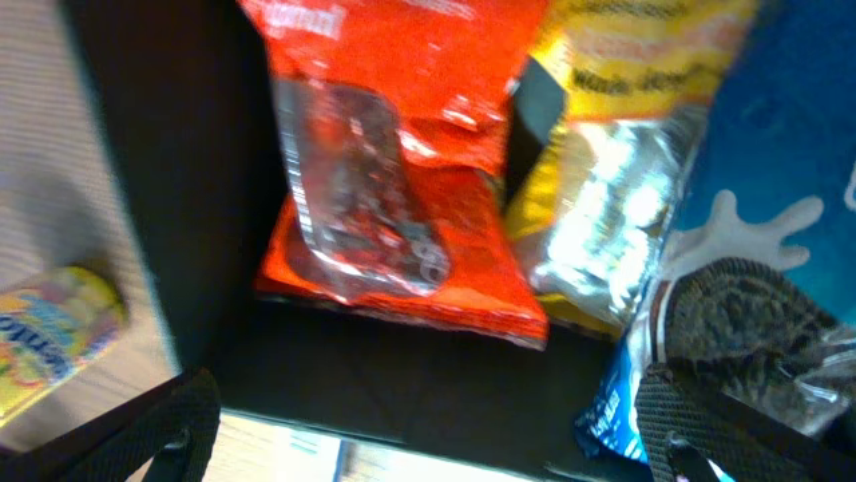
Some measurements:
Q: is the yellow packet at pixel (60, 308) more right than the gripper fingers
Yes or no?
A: no
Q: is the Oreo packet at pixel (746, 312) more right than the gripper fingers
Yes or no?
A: yes
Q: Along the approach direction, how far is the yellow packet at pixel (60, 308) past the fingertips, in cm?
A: approx. 11.6cm
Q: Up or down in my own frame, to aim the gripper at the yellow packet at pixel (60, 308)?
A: down
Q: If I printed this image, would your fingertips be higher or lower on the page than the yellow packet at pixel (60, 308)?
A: lower
